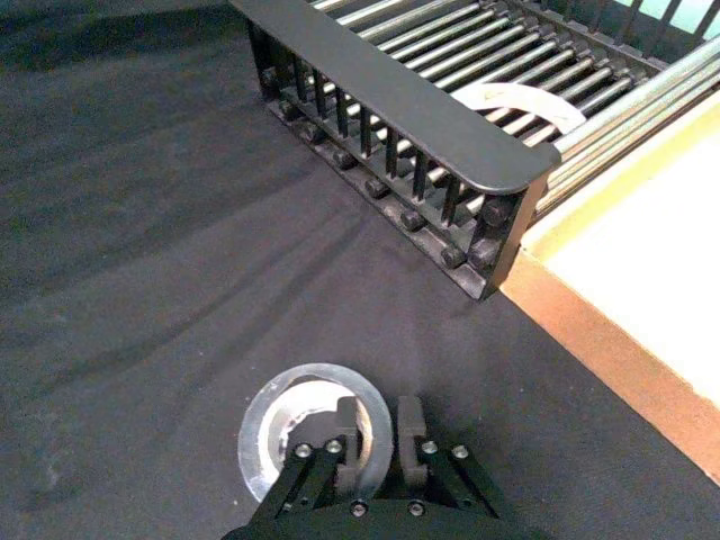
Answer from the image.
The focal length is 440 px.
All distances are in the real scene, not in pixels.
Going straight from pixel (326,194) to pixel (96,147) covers 6.8 inches.
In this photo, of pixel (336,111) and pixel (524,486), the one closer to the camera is pixel (524,486).
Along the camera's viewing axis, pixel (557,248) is 9.2 inches out.
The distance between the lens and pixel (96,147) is 12.0 inches.
